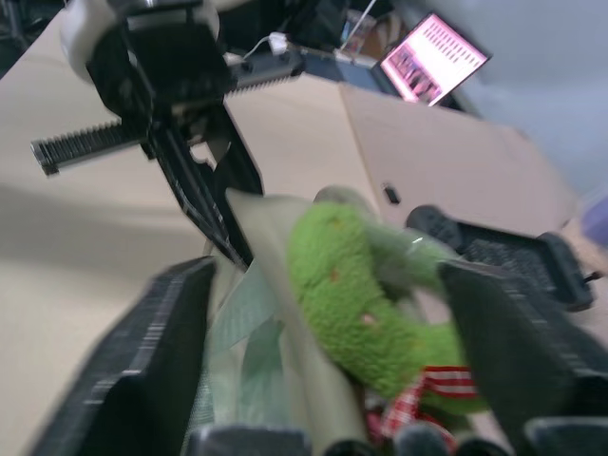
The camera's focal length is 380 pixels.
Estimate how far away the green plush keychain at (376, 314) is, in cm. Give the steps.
Actual span: about 4.5 cm
Endpoints: (368, 216), (383, 395)
Apparent span = sqrt((383 - 368)^2 + (395 - 216)^2) = 180 px
Depth = focal length * actual span / apparent span = 380 * 4.5 / 180 = 9.5 cm
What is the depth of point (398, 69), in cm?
107.8
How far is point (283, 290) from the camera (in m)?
0.105
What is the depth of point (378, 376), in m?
0.087
